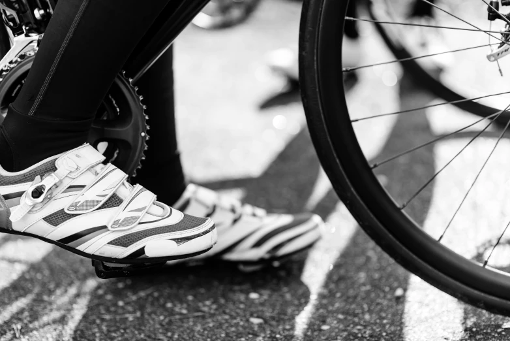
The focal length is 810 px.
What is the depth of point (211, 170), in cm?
154.8
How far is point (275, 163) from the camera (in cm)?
158.0
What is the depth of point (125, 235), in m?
0.946
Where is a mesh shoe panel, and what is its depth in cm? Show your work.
Position in the image: (159, 230)
Opposite edges: (109, 243), (206, 219)
Size in the image = √((206 - 109)² + (243 - 219)²) = 100 px
Physical size ≈ 11.8 cm
Distance = focal length × physical size / size in the image = 810 × 11.8 / 100 = 95.6 cm
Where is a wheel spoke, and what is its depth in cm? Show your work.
Position in the image: (428, 26)
Opposite edges: (345, 17), (500, 32)
Size in the image = √((500 - 345)² + (32 - 17)²) = 156 px
Physical size ≈ 18.6 cm
Distance = focal length × physical size / size in the image = 810 × 18.6 / 156 = 96.6 cm
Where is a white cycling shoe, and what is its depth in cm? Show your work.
Position in the image: (250, 230)
Opposite edges: (173, 205), (311, 245)
Size in the image = √((311 - 173)² + (245 - 205)²) = 144 px
Physical size ≈ 21.3 cm
Distance = focal length × physical size / size in the image = 810 × 21.3 / 144 = 119.8 cm
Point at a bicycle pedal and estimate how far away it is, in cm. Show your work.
Position in the image: (124, 269)
Opposite edges: (95, 270), (165, 262)
Size in the image = √((165 - 95)² + (270 - 262)²) = 70 px
Physical size ≈ 8.5 cm
Distance = focal length × physical size / size in the image = 810 × 8.5 / 70 = 98.4 cm
